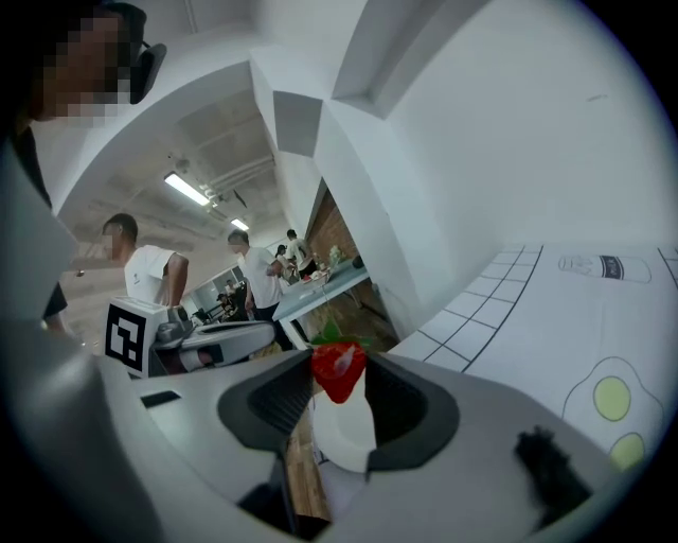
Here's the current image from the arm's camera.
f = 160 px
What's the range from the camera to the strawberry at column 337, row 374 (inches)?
~3.5 in
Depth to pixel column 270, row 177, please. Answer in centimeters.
~327.3 cm
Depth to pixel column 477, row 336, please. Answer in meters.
~0.175 m
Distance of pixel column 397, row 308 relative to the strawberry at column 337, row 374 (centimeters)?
~75.1 cm
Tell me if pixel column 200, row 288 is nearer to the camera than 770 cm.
yep
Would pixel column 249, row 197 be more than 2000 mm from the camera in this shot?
yep
